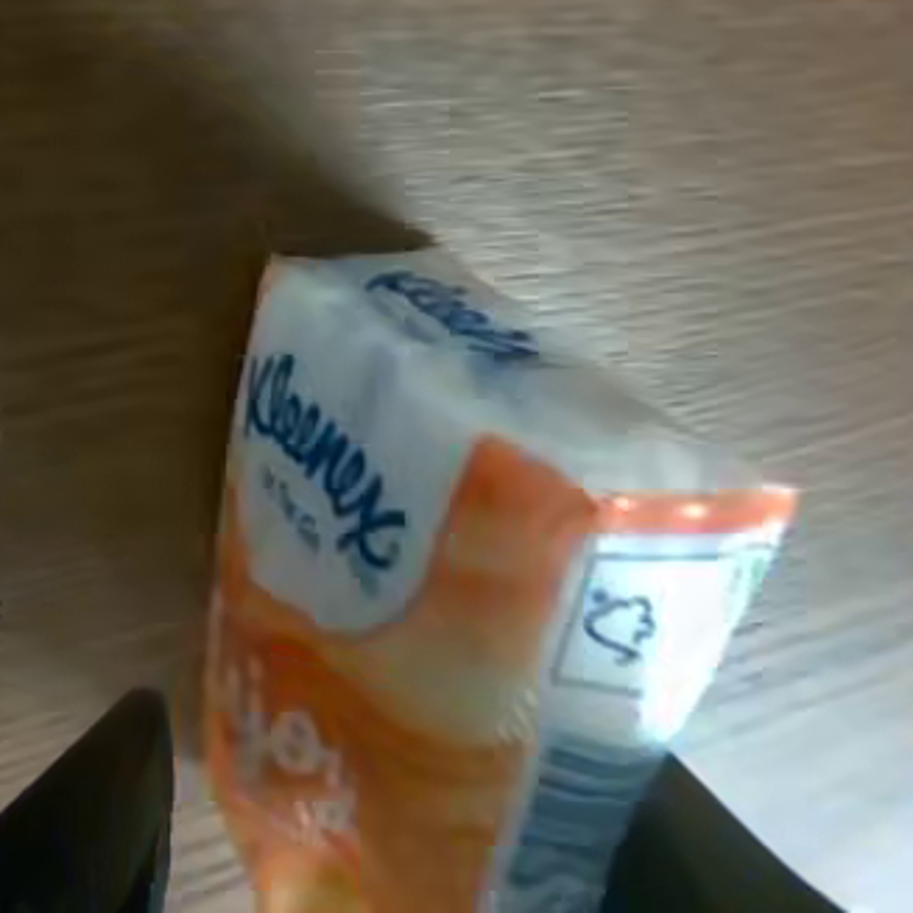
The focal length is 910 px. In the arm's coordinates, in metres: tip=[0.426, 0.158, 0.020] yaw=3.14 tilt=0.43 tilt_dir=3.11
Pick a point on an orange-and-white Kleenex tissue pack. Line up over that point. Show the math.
Orange-and-white Kleenex tissue pack: pixel (431, 607)
Spot straight below the gripper: (350, 739)
Offset right in the picture ≈ 0.001 m
Offset up in the picture ≈ 0.028 m
Picture right, in the arm's axes = (cos(yaw), sin(yaw)) = (cos(3.14), sin(3.14)) = (-1.000, 0.002)
Picture up, in the arm's axes = (-sin(yaw), cos(yaw)) = (-0.002, -1.000)
Move = offset right × picture right + offset up × picture up = 0.001 × (-1.000, 0.002) + 0.028 × (-0.002, -1.000) = (-0.001, -0.028) m
New position = tip + move = (0.426, 0.158) + (-0.001, -0.028) = (0.425, 0.130) m
Length of the move = √((-0.001)² + (-0.028)²) = 0.028 m
Already lined up (within 0.02 m)? 0.028 ≥ 0.02, so no
